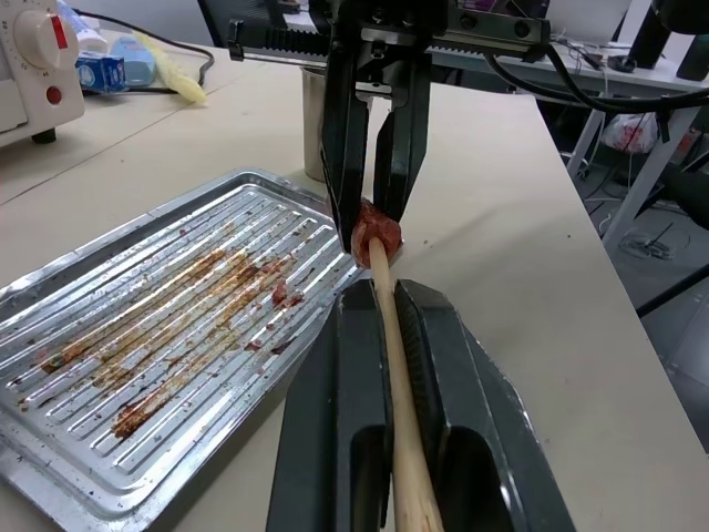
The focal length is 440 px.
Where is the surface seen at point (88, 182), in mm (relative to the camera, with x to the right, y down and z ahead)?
(-205, -65, 333)

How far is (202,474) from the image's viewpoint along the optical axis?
0.164 m

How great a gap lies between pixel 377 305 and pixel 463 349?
18 millimetres

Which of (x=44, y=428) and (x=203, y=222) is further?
(x=203, y=222)

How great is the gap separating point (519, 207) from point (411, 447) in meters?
0.347

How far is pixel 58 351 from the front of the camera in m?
0.198

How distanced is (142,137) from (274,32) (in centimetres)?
26.0

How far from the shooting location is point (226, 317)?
0.750ft

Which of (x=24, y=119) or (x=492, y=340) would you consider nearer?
(x=492, y=340)

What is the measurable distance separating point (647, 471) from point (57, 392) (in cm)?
25.0

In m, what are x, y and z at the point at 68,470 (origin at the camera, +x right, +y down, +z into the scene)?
(-0.103, 0.073, 0.156)

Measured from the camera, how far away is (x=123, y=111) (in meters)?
0.465

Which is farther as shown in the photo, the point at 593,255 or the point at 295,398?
the point at 593,255

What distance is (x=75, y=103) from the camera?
386mm

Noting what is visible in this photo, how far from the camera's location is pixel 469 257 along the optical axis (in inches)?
11.91

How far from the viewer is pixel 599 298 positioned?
280 mm

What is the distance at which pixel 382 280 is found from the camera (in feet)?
0.378

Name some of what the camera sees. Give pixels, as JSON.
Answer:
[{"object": "wooden skewer", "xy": [389, 320]}]
